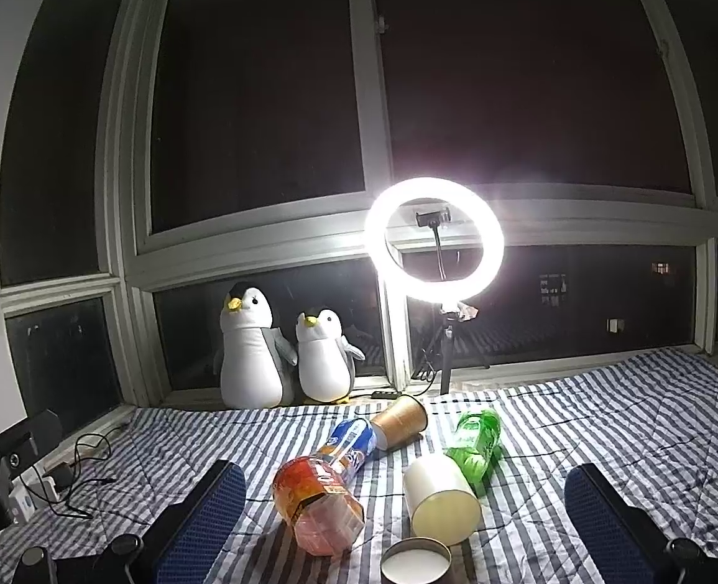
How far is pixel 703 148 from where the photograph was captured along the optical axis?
28.16 inches

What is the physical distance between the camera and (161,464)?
1.885ft

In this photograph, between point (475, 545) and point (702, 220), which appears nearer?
point (475, 545)

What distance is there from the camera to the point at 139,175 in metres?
0.911

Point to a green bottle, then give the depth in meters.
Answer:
(475, 441), 0.443 meters

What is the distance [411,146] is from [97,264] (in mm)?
873

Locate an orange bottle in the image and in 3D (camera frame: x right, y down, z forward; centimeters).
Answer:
(318, 507), at (-4.4, 20.5, 32.8)

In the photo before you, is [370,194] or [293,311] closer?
[370,194]

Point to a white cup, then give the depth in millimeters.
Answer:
[441,497], 324 millimeters

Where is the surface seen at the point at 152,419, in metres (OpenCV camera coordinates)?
(-0.497, 0.276, 0.777)

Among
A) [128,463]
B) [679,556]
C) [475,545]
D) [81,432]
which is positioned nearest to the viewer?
[679,556]

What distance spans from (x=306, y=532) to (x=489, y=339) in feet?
2.265

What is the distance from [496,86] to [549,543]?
37.13 inches

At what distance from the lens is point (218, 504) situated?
92 millimetres

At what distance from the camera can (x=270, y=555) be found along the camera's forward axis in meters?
0.340

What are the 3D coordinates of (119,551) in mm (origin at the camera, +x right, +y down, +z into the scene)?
(-58, 55, 60)

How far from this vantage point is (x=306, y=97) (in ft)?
2.816

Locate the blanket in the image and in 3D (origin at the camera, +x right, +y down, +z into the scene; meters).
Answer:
(682, 451), at (0.459, 0.210, 0.366)

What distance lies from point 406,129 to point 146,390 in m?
0.965

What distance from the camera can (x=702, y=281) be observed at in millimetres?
758

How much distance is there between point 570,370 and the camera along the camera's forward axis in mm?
813

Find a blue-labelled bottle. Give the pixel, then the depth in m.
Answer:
(350, 441), 0.497 m

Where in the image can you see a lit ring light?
(434,241)
